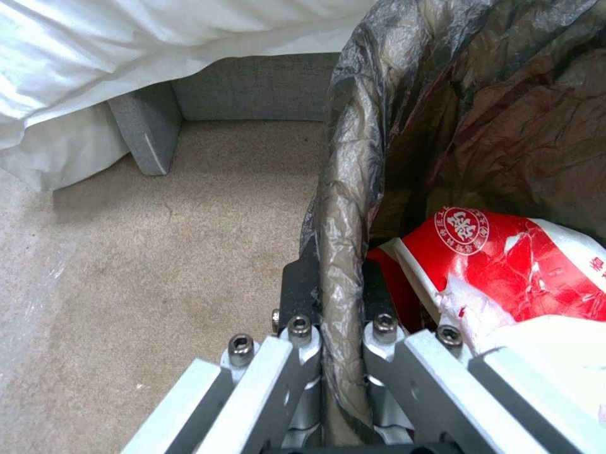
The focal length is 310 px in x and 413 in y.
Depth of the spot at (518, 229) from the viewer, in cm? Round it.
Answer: 19 cm
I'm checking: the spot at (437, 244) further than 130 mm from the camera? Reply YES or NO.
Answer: YES
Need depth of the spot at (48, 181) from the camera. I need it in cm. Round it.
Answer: 61 cm
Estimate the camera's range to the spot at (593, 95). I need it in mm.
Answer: 162 mm
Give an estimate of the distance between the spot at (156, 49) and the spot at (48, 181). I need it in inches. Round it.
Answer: 14 in
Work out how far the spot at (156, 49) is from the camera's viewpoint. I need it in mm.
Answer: 465 mm
